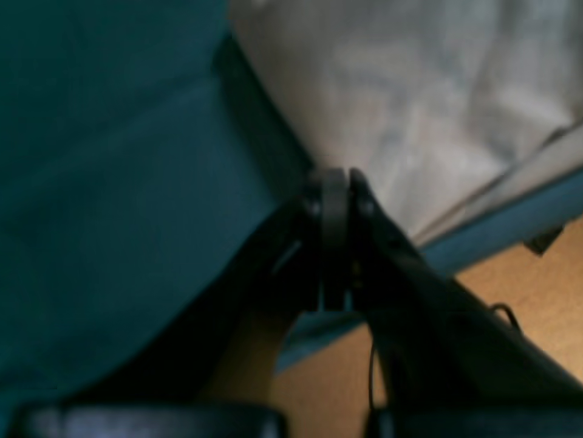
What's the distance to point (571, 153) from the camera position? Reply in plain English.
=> The distance between the lens and point (571, 153) is 154 mm.
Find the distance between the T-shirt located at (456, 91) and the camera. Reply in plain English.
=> The T-shirt located at (456, 91) has a depth from the camera of 151 mm.
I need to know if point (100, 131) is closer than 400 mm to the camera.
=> Yes.
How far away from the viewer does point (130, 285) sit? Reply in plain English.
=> Point (130, 285) sits 220 mm from the camera.
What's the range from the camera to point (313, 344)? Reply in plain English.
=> The depth of point (313, 344) is 200 mm.
